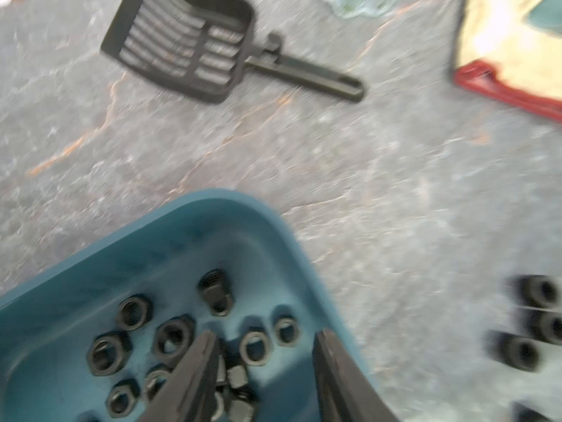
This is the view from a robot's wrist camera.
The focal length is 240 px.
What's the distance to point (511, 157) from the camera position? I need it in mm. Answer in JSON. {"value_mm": 229}
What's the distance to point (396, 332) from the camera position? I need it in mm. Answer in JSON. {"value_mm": 188}
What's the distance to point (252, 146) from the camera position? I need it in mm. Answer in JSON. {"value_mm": 212}
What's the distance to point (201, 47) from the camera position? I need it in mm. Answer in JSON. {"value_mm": 228}
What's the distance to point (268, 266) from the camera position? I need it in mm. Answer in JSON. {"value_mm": 185}
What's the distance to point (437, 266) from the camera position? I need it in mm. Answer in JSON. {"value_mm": 202}
